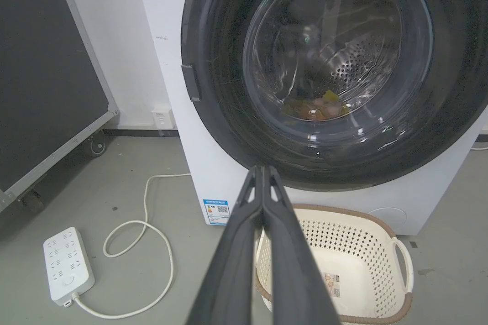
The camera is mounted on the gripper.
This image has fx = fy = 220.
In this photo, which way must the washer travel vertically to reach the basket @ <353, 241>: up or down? down
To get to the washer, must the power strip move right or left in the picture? right
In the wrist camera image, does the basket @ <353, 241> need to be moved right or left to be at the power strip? left
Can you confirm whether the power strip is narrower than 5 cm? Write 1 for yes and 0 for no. 0
